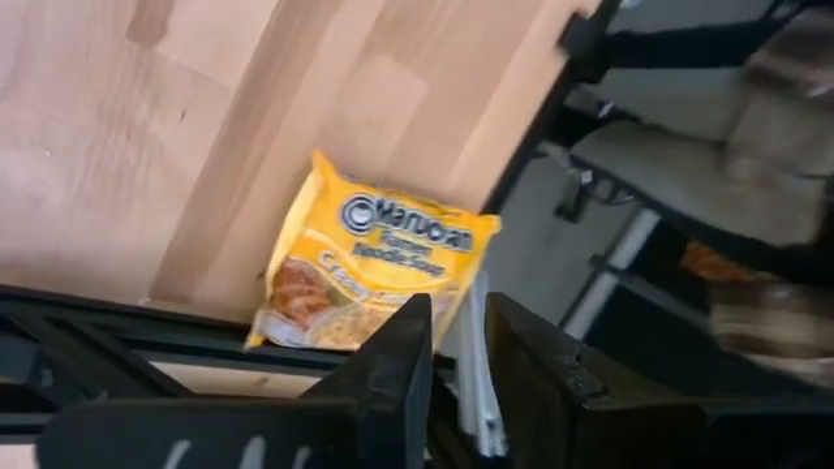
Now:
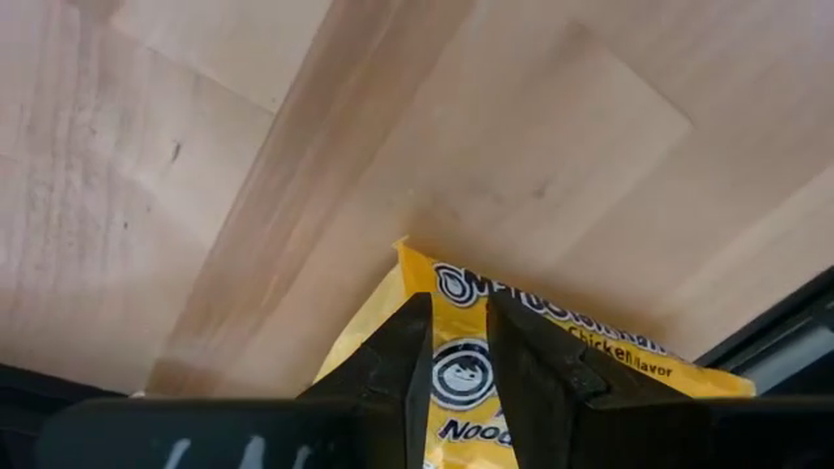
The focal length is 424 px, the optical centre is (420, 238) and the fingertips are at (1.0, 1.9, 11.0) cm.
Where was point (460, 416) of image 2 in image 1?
[362, 239]
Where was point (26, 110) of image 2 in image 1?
[100, 97]
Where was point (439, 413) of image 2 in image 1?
[349, 237]
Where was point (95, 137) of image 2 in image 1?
[137, 109]
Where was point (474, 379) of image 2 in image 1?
[367, 216]
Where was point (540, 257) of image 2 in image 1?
[379, 161]
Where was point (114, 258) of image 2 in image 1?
[138, 188]
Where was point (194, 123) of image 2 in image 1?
[193, 98]
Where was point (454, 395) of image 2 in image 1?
[357, 225]
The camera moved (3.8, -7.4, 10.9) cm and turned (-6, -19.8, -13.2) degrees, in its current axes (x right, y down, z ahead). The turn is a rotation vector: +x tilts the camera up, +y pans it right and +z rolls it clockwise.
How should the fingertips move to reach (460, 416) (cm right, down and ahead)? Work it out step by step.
In image 1: (362, 239)
Lens distortion: small
Without the rotation = (362, 239) rotated by (6, 19.8, 13.2) degrees = (516, 198)
Shift in y = 198 - 416 = -218 px
Pixels from centre = 198 - 238 = -40 px
Depth = (focal length * move down - pixels from centre * move ahead) / shift = (424 * (-7.4) - (-40) * 10.9) / (-218) = (-3137.6 - (-436)) / (-218) = -2701.6 / (-218) = 12.4 cm
Right of the camera = (x - centre x) * depth / focal length = (460 - 420) * 12.4 / 424 = 1.2 cm
Down from the camera = (y - centre y) * depth / focal length = (416 - 238) * 12.4 / 424 = 5.2 cm
Offset = (right, down, depth) - fingertips = (1.2, 5.2, 12.4) - (1.0, 1.9, 11.0) = (0.2, 3.3, 1.4) cm
If I closed now, would that point be between the fingertips? no
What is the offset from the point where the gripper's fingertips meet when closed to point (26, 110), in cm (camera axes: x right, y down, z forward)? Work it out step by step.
In image 1: (100, 97)
Lens distortion: small
Without the rotation = (100, 97) rotated by (6, 19.8, 13.2) degrees = (317, 26)
Shift in x = 317 - 26 = 291 px
Pixels from centre = 317 - 420 = -103 px
Depth = (focal length * move right - pixels from centre * move ahead) / shift = (424 * 3.8 - (-103) * 10.9) / 291 = (1611.2 - (-1122.7)) / 291 = 2733.9 / 291 = 9.4 cm
Right of the camera = (x - centre x) * depth / focal length = (26 - 420) * 9.4 / 424 = -8.7 cm
Down from the camera = (y - centre y) * depth / focal length = (110 - 238) * 9.4 / 424 = -2.8 cm
Offset = (right, down, depth) - fingertips = (-8.7, -2.8, 9.4) - (1.0, 1.9, 11.0) = (-9.7, -4.7, -1.6) cm
If I closed now, would that point be between the fingertips? no
